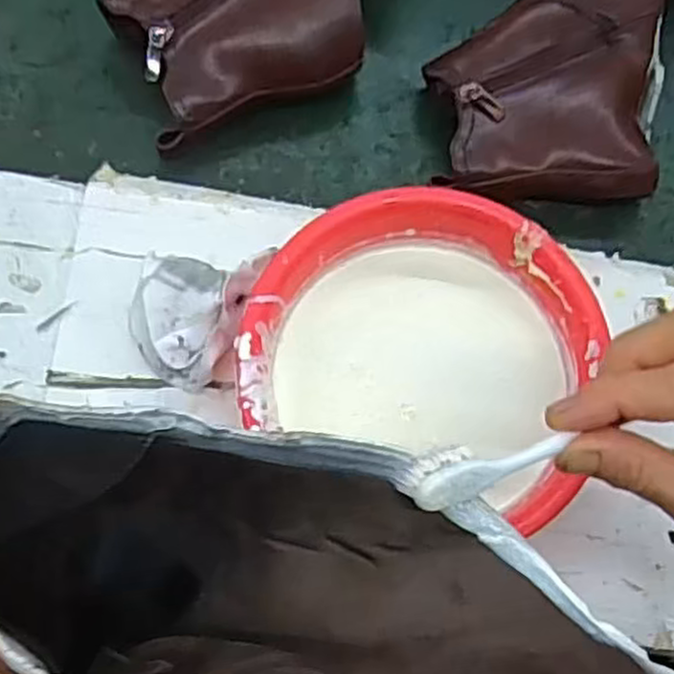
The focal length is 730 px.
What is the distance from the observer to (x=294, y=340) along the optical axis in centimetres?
41.4

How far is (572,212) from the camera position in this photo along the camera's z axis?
537 millimetres

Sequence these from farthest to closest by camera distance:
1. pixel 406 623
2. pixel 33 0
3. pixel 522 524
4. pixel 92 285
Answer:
pixel 33 0
pixel 92 285
pixel 522 524
pixel 406 623

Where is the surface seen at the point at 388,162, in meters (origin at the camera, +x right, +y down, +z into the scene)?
(0.036, -0.113, 0.544)

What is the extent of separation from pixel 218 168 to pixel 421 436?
0.25 meters

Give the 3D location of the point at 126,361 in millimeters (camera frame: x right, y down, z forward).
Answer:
(-125, 18, 447)

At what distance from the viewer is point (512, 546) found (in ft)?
0.83

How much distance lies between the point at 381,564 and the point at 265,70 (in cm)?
37.3

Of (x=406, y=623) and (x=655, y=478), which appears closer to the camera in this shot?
(x=406, y=623)

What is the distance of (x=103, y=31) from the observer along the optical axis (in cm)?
57.2

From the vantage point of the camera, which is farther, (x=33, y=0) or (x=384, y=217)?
(x=33, y=0)

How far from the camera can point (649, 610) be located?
415 mm

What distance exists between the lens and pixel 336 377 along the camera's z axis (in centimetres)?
41.0

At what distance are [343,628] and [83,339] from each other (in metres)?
0.28

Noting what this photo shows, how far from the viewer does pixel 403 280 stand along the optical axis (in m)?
0.43

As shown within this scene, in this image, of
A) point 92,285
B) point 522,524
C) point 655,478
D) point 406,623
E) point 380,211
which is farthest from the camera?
point 92,285

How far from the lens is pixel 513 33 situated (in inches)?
20.73

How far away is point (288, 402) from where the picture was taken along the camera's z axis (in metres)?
0.40

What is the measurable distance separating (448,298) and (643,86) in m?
0.24

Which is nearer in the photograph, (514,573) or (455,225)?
(514,573)

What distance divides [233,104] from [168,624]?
37.2cm

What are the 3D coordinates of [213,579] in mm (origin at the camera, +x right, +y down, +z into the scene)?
(-42, 84, 243)

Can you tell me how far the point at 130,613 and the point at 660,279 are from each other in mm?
393
